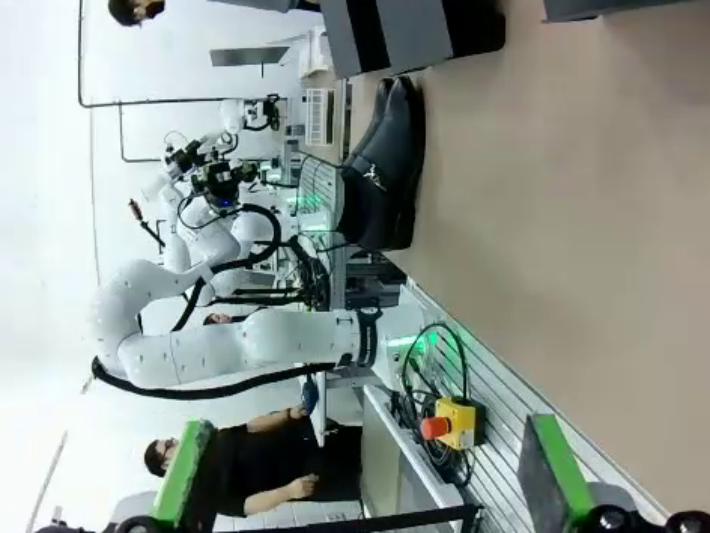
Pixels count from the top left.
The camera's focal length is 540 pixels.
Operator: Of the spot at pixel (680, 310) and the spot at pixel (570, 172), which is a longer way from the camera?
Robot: spot at pixel (570, 172)
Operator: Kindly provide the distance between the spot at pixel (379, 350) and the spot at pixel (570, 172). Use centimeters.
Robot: 73.6
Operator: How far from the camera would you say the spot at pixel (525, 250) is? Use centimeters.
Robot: 52.9
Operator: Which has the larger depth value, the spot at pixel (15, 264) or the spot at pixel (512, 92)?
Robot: spot at pixel (15, 264)
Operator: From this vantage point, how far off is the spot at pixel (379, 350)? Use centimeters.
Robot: 112.5
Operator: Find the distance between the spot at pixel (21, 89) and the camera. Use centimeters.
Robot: 387.6
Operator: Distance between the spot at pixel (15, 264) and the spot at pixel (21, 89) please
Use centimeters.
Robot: 151.2
